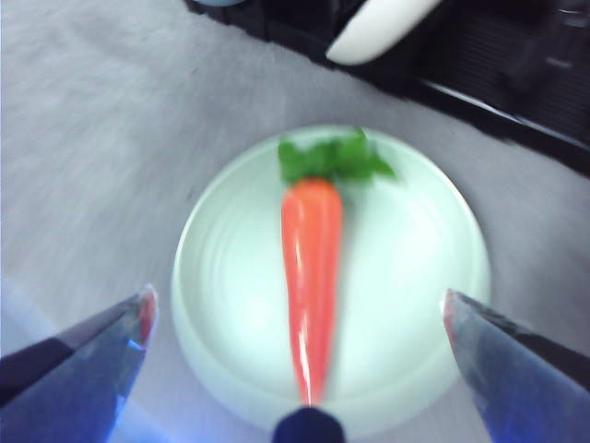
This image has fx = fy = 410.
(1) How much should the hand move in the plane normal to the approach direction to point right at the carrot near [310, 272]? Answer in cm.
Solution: 0.5 centimeters right, 5.4 centimeters down.
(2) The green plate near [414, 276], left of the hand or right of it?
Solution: Right.
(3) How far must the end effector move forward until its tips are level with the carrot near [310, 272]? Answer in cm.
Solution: Approx. 11.8 centimeters.
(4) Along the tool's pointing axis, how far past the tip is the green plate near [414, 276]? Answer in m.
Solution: Approx. 0.129 meters.
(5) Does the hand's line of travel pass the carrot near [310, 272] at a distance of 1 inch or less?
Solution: Nope.
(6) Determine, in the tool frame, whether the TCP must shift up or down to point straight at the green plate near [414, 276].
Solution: Down.
